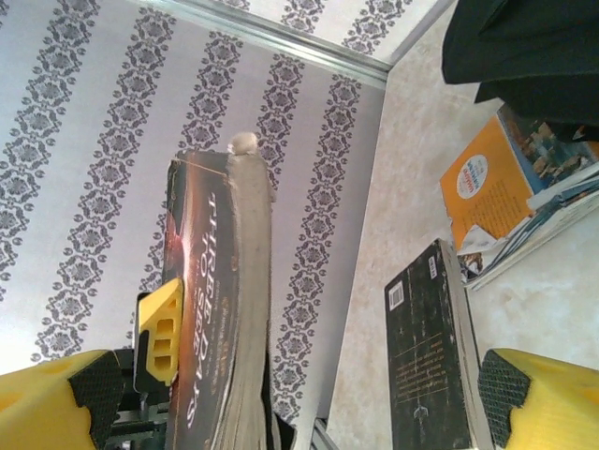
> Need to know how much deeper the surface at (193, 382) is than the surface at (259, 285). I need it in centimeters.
It's 5.7 cm deeper.
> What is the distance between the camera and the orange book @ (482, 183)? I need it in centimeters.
Looks like 38.3 cm.
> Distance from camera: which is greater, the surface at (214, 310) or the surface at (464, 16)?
The surface at (464, 16) is more distant.
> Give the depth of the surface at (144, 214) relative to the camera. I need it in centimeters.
66.9 cm or so.
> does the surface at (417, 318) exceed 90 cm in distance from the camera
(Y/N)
N
